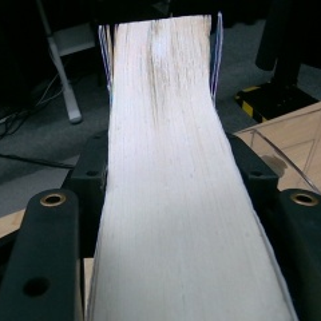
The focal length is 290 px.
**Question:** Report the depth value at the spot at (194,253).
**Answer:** 2.7 inches

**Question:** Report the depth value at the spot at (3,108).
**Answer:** 71.0 inches

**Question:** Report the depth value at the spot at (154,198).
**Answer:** 3.1 inches

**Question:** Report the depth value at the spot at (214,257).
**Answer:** 2.6 inches

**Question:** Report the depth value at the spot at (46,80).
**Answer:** 76.4 inches

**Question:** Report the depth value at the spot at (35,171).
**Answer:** 54.7 inches

